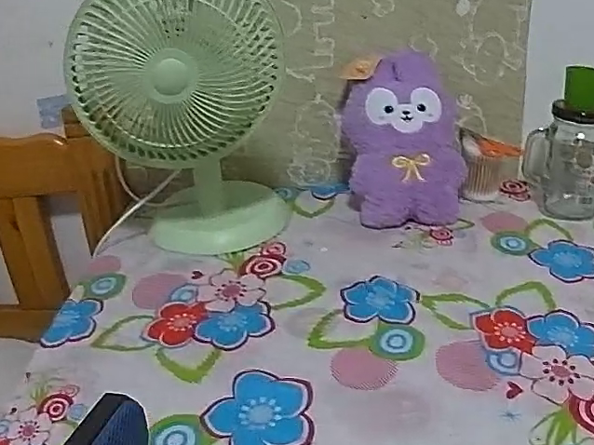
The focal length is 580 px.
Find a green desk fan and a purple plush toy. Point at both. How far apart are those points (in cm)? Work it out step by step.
Green desk fan: pixel (182, 107), depth ≈ 49.9 cm
Purple plush toy: pixel (402, 149), depth ≈ 65.7 cm
Offset across the image ≈ 20.9 cm
Depth offset = 65.7 − 49.9 = 15.8 cm
Total distance = √(offset across the image² + depth offset²) = √(20.9² + 15.8²) = 26.2 cm
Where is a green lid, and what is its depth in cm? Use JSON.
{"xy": [586, 87], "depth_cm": 63.4}
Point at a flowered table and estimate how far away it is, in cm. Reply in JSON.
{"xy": [340, 424], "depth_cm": 39.9}
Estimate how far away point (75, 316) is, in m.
0.501
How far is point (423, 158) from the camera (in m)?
0.658
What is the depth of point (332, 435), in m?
0.389
